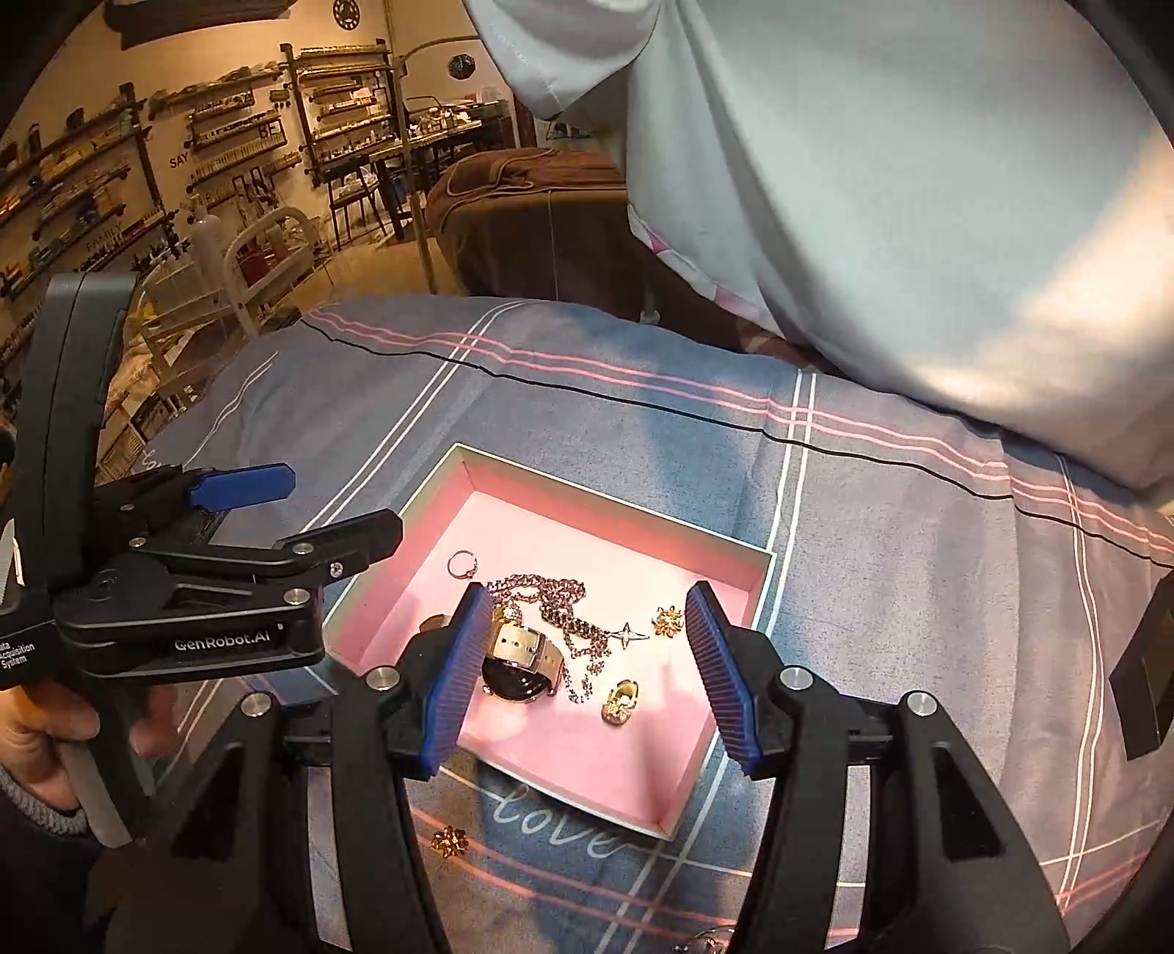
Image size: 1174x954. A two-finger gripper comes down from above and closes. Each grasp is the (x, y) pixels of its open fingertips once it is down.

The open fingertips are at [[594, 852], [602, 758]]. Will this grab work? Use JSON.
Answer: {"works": true}

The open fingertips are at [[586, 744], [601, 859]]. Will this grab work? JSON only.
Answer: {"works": true}

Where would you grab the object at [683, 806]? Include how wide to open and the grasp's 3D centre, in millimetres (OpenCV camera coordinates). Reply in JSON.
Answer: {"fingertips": [[594, 771], [600, 840]], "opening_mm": 37, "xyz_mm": [6, 155, 170]}

